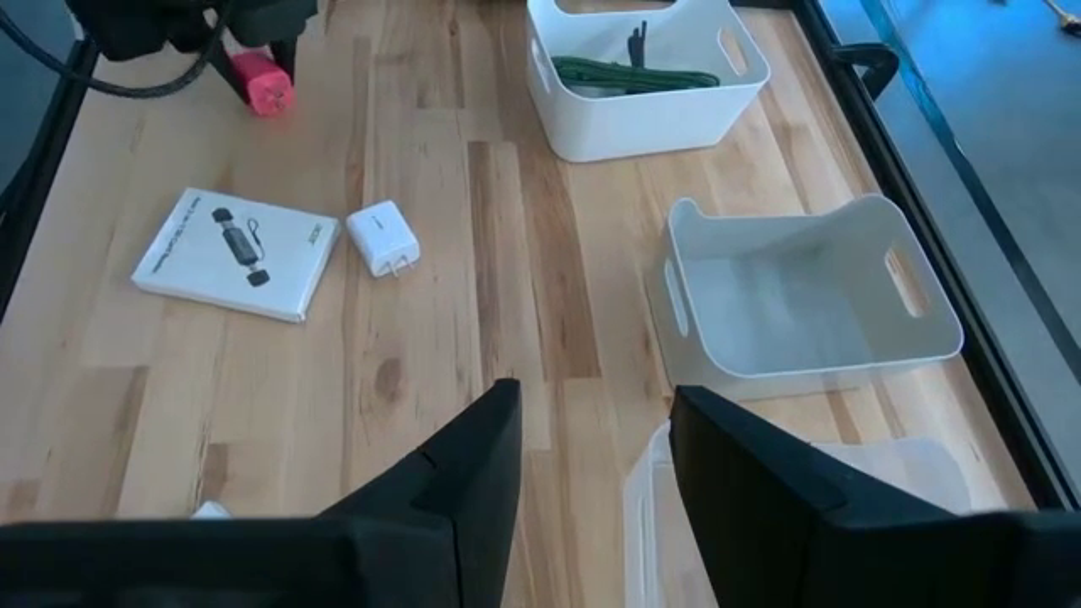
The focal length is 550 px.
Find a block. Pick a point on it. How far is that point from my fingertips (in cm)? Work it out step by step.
Where the fingertips would meet: pixel (604, 398), depth ≈ 10.9 cm
Block: pixel (262, 80), depth ≈ 42.0 cm
Ahead = object depth - fingertip depth = 42.0 - 10.9 = 31.1 cm
Right of the fingertips ≈ -23.4 cm
Down from the fingertips ≈ -19.2 cm
Straight-line distance = √(ahead² + right² + down²) = √(31.1² + (-23.4)² + (-19.2)²) = 43.4 cm
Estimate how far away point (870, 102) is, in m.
0.593
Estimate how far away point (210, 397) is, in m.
0.357
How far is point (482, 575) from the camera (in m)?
0.072
